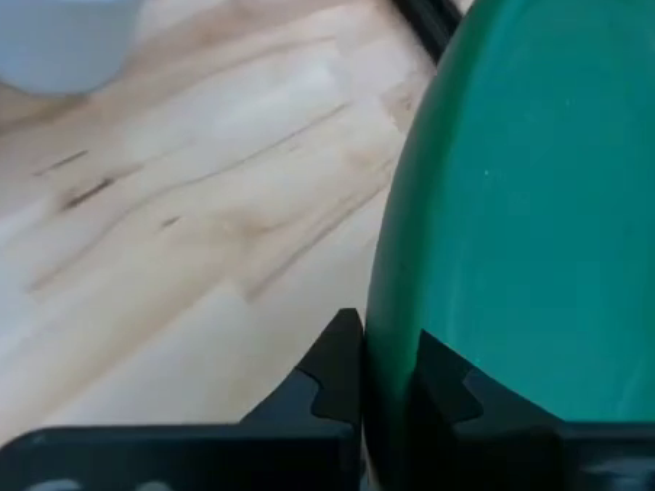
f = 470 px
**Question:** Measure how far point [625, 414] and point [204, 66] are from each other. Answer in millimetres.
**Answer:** About 298 mm.

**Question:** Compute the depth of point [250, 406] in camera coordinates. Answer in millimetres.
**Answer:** About 259 mm.

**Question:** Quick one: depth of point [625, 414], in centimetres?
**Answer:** About 16.3 cm.

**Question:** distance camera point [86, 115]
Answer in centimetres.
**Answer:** About 25.7 cm.

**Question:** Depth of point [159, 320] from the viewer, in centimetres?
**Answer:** About 24.5 cm.

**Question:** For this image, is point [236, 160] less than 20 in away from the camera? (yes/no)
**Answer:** Yes.

